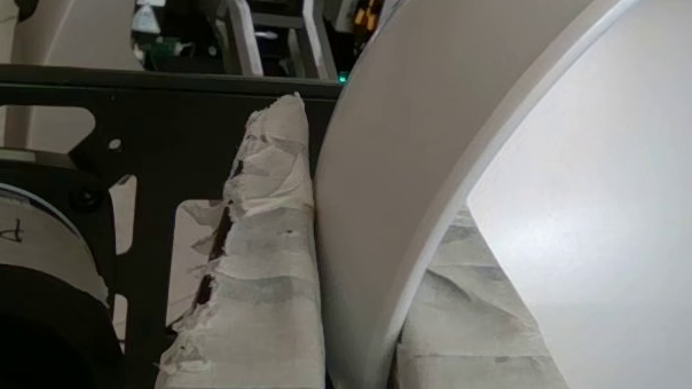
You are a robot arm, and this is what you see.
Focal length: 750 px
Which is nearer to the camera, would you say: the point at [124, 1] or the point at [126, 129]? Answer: The point at [126, 129].
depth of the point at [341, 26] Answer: 1.047 m.
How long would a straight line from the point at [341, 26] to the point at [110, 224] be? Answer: 0.826 m.
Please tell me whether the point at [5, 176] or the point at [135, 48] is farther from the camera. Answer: The point at [135, 48].
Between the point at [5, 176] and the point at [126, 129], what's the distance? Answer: 0.047 m.
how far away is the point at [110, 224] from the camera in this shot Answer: 0.262 m.
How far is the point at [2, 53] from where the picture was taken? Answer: 1.080 m.
